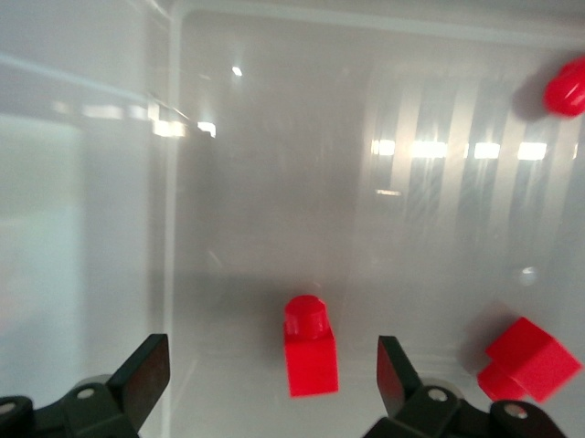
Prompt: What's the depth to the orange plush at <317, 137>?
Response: no orange plush visible

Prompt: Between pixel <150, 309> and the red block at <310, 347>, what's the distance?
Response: 0.114m

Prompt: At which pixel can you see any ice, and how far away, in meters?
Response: ice not visible

